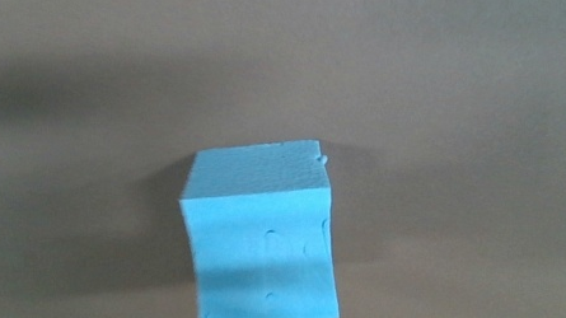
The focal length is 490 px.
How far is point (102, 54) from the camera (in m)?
0.223
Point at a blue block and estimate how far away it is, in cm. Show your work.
Location: (256, 202)
Opposite edges: (189, 239), (329, 229)
Size in pixels = sqrt((329 - 189)**2 + (239 - 229)**2) = 140 px
Physical size ~ 5.1 cm
Distance = focal length * physical size / size in pixels = 490 * 5.1 / 140 = 17.9 cm
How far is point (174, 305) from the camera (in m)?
0.268
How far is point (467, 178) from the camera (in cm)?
23.2
